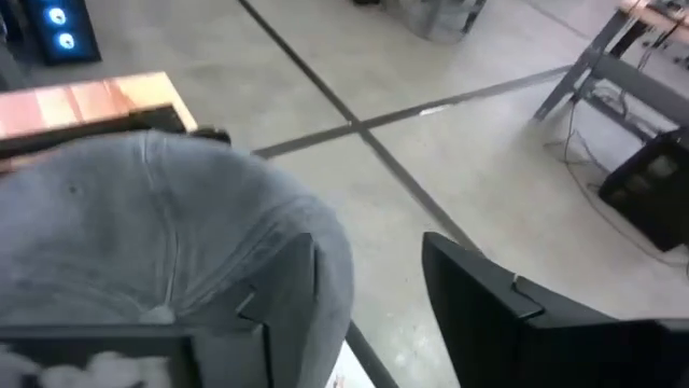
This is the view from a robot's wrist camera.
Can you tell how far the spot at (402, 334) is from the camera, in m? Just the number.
1.31
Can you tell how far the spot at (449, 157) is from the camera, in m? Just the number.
2.02
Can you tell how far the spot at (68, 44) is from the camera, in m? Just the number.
1.70
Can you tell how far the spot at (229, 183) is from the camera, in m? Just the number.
0.13
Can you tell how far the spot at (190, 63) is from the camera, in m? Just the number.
2.05
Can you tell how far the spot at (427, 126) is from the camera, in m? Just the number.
2.15
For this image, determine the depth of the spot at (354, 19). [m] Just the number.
2.84
